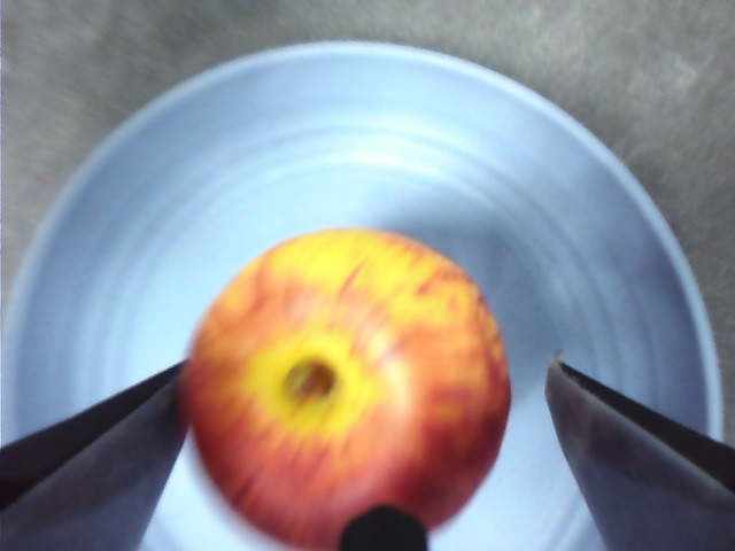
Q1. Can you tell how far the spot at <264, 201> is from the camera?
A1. 17.9cm

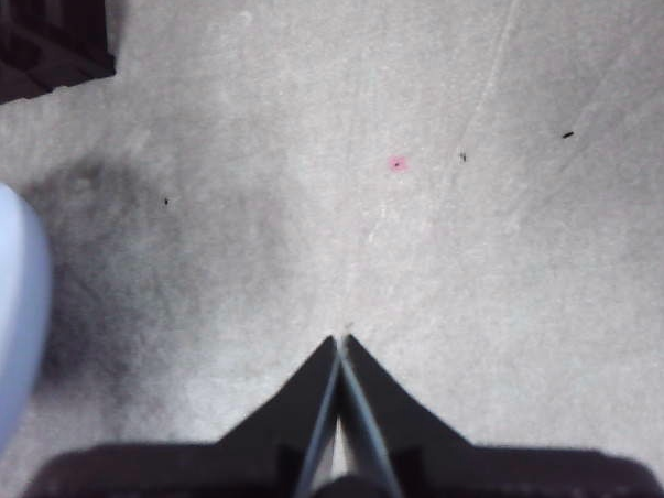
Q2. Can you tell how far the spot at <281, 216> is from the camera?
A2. 31.5cm

